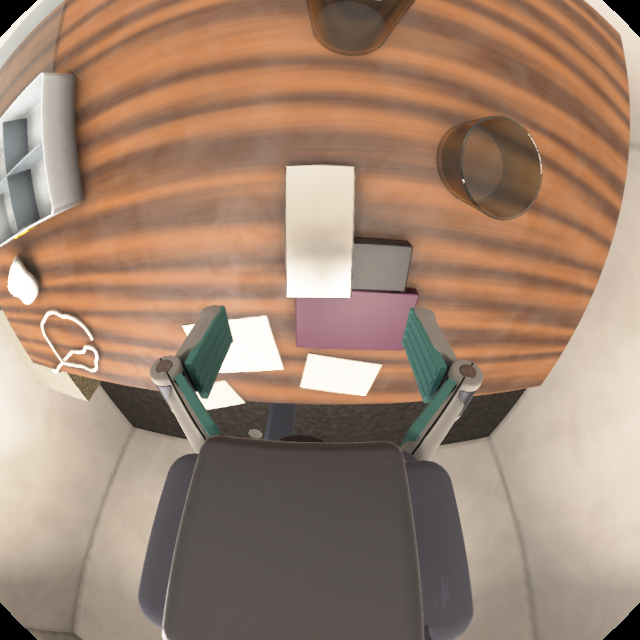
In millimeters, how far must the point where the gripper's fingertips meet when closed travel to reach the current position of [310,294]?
98

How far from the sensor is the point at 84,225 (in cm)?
21.5

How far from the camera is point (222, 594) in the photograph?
0.02 metres

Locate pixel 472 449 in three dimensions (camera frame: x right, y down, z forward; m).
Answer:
(1.439, 1.222, 1.917)

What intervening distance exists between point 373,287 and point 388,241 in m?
0.05

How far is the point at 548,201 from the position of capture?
190mm

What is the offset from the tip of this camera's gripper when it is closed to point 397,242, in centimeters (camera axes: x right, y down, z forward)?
(7.4, -7.5, 9.0)

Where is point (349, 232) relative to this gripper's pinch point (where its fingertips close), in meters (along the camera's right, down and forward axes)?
(0.027, -0.077, 0.075)

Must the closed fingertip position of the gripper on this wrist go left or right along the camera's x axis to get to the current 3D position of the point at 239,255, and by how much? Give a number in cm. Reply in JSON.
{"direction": "left", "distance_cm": 8.1}

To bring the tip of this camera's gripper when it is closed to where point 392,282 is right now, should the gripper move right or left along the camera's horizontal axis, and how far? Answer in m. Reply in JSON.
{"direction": "right", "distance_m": 0.073}

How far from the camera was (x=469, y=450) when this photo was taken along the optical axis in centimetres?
191.4

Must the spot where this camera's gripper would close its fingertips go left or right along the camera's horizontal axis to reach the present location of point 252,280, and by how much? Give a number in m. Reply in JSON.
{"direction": "left", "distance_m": 0.070}

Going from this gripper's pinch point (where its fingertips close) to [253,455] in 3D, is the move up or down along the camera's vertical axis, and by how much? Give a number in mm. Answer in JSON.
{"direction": "down", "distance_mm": 17}

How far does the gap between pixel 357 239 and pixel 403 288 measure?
68 mm

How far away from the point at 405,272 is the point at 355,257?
0.05 meters

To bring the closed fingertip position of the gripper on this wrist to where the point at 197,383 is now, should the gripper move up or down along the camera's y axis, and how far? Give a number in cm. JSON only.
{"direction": "down", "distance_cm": 2.6}

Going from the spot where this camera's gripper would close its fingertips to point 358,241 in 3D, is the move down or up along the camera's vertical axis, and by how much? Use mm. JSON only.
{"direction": "up", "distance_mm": 73}

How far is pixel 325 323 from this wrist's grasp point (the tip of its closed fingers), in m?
0.14

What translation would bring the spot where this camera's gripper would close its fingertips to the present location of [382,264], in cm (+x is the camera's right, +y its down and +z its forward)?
(6.0, -5.4, 9.7)

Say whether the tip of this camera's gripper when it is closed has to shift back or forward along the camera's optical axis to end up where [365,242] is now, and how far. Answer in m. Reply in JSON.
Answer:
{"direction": "forward", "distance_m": 0.086}
